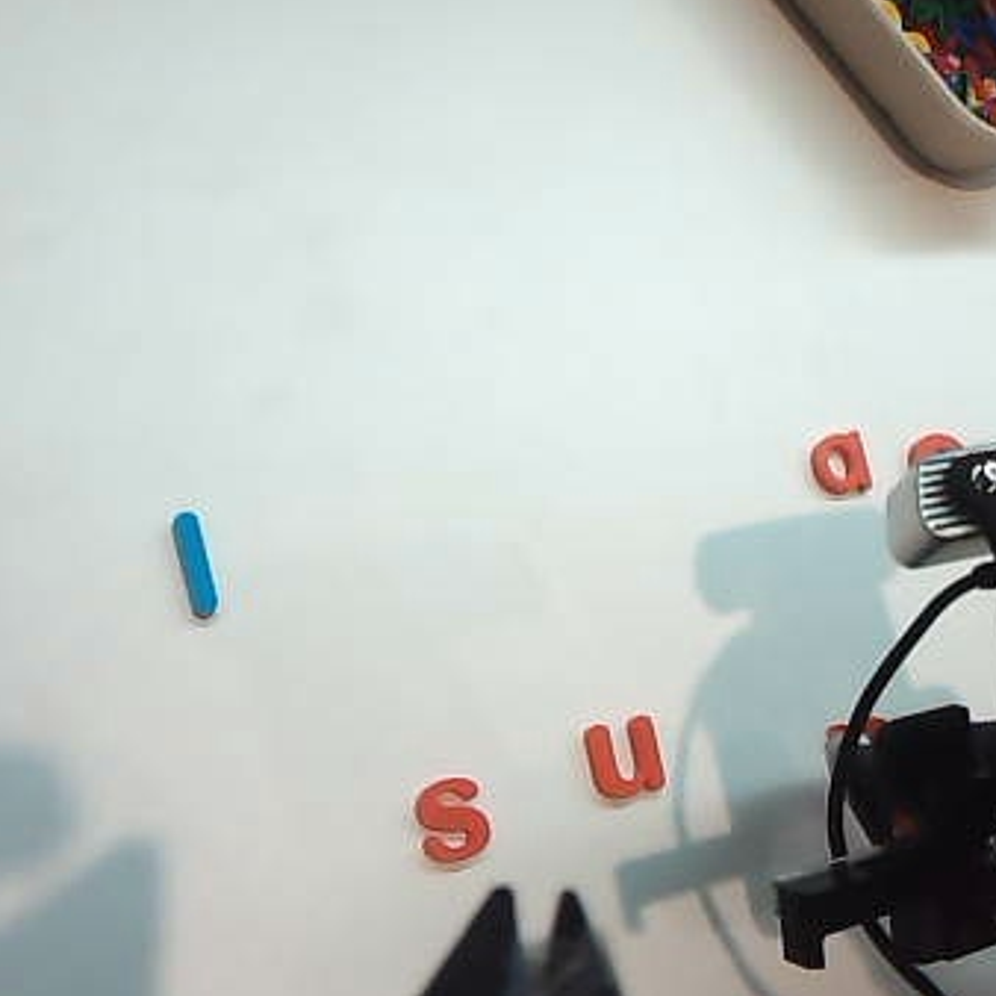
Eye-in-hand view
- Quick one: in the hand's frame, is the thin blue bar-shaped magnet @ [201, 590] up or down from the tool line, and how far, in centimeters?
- down 15.9 cm
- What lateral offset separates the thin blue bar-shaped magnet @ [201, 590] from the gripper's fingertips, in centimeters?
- left 12.8 cm
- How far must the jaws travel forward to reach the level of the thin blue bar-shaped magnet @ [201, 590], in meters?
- 0.252 m
